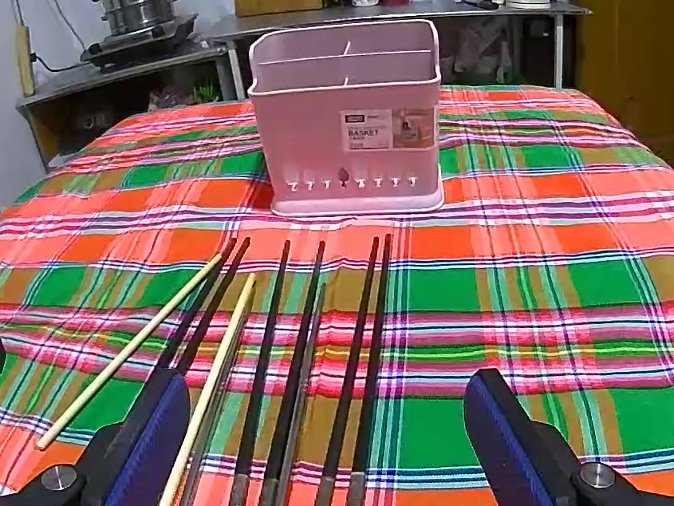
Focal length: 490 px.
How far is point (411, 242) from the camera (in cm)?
35.8
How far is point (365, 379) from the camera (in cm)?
25.8
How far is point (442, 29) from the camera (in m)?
1.604
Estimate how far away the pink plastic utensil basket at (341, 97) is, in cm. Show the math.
Physical size ≈ 13.9 cm
Edges: (256, 122), (437, 114)
Size in the image = √((437 − 256)² + (122 − 114)²) = 181 px
Depth = focal length × physical size ÷ size in the image = 490 × 13.9 ÷ 181 = 37.6 cm
